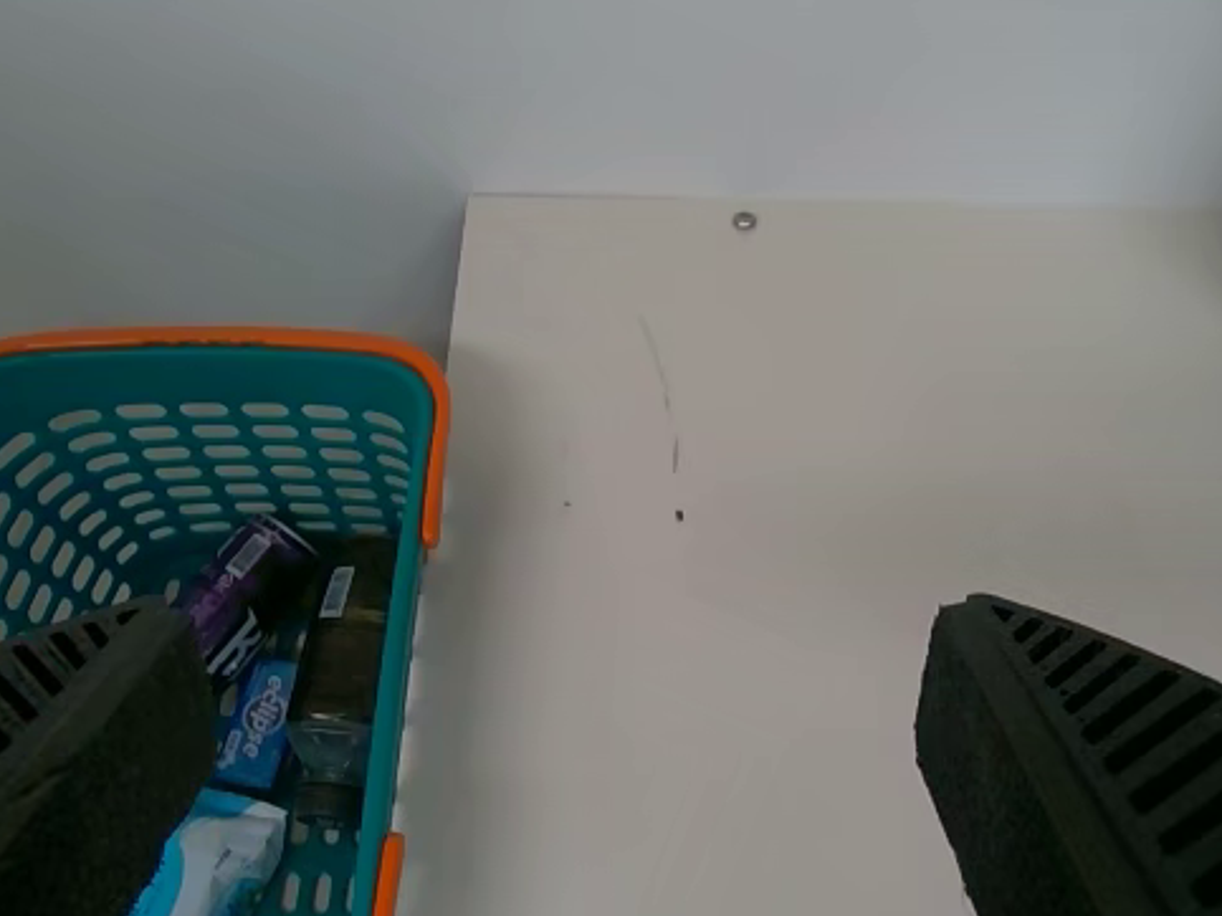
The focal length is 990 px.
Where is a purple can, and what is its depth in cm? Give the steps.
Position in the image: (261, 568)
Edges: (204, 569), (273, 621)
Apparent size = √((273 − 204)² + (621 − 569)²) = 86 px
Physical size ≈ 4.9 cm
Distance = focal length × physical size ÷ apparent size = 990 × 4.9 ÷ 86 = 56.4 cm
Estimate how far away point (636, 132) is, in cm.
56.3
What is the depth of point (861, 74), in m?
0.529
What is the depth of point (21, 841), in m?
0.078
